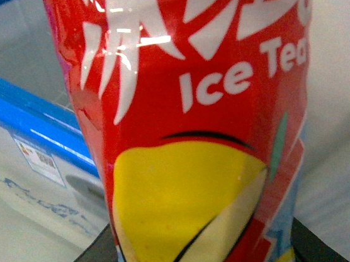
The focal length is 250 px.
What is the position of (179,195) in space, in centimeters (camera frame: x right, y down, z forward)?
(0.1, 1.6, 6.3)

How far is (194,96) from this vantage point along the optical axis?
0.198 feet

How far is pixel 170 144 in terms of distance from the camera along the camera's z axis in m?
0.06

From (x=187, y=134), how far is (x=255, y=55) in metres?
0.03

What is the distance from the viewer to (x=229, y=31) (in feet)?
0.20

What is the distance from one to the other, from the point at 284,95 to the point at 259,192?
2.7 cm

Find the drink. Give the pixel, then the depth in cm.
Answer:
[190, 107], 6.0 cm

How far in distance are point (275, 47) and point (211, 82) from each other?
0.02 meters

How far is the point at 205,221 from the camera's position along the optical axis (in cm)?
6.3

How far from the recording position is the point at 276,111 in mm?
66

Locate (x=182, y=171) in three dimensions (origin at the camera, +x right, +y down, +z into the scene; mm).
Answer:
(2, 10, 62)

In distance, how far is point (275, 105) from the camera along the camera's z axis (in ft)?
0.21

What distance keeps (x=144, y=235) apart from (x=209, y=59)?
46 millimetres

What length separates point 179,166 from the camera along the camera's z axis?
6.2 cm

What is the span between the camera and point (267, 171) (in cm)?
6.5
